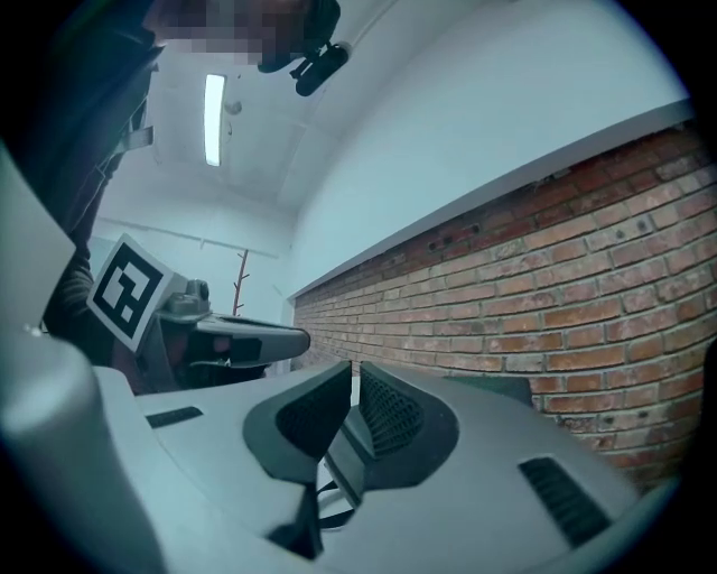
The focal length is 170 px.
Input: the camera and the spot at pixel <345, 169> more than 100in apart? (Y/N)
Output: N.
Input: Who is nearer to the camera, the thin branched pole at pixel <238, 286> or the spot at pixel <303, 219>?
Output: The thin branched pole at pixel <238, 286>.
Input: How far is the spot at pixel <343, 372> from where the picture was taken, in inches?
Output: 3.7in.
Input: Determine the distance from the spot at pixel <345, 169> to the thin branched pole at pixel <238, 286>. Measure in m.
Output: 1.455m.
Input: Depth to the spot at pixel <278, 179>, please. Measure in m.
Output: 2.387m.
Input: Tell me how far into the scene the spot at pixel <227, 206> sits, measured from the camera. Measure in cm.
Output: 232.4cm.
